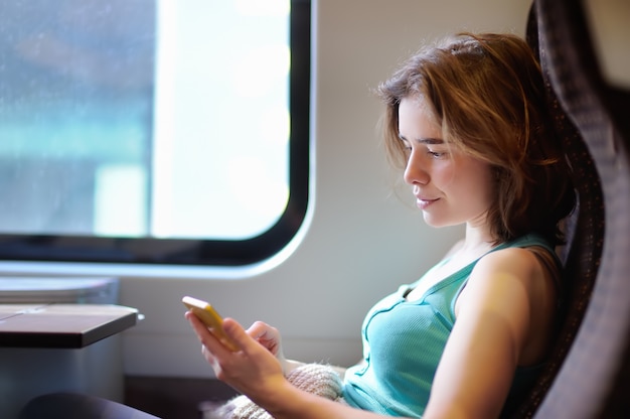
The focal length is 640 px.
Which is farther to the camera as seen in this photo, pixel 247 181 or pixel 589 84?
pixel 247 181

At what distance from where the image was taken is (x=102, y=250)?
5.53 feet

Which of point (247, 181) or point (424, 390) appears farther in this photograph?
point (247, 181)

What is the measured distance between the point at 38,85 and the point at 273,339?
107cm

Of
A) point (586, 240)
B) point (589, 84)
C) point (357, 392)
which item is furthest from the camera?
point (357, 392)

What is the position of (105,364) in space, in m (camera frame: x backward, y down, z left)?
(-1.42, 0.34, 0.47)

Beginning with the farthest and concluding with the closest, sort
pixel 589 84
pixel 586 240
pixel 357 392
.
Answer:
pixel 357 392 → pixel 586 240 → pixel 589 84

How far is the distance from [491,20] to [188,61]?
80 centimetres

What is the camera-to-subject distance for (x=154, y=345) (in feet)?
5.19

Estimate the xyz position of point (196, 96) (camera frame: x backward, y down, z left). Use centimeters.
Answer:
(-177, -31, 33)

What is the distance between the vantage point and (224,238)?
1674 mm

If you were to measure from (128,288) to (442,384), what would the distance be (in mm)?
1000

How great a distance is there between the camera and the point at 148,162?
5.86 ft

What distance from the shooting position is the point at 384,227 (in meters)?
1.53

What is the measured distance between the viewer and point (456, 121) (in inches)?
39.0

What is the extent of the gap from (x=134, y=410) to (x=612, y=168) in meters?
0.86

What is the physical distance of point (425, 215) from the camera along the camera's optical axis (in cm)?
112

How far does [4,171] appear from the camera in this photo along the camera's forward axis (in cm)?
177

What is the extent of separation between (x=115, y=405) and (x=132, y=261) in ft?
2.01

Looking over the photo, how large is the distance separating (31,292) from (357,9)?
38.3 inches

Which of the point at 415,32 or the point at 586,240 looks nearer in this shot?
the point at 586,240

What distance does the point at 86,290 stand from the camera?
1404mm

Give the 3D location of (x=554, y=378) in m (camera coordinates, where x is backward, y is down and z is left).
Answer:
(-0.83, 0.22, -0.31)
